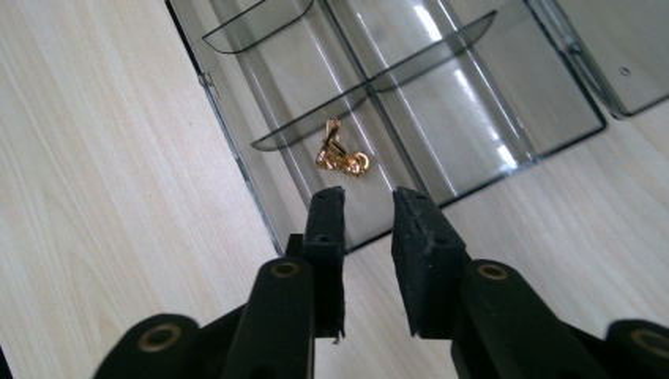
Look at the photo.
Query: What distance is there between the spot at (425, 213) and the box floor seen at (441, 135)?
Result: 9.3 centimetres
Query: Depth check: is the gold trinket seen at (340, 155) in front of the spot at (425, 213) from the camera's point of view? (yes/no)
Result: no
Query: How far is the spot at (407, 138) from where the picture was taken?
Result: 16.8 centimetres
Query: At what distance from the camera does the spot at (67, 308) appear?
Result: 19.7 centimetres
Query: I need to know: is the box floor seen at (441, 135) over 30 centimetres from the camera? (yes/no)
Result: no
